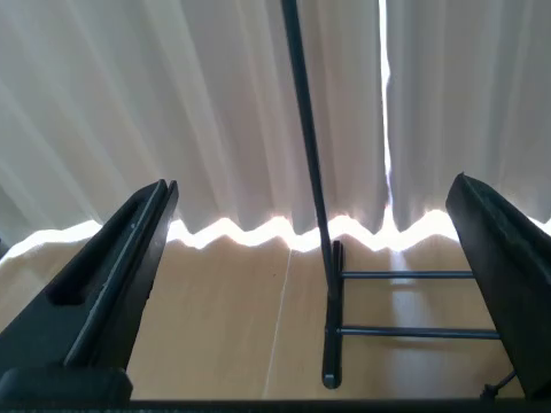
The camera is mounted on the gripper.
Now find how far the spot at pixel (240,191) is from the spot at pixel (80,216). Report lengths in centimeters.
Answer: approximately 62.0 cm
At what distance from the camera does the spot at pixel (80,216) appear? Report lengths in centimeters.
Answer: approximately 132.2 cm
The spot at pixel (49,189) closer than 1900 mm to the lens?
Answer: yes
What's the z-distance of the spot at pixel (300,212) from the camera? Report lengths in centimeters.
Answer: approximately 110.8 cm
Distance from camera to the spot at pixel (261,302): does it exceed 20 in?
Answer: yes
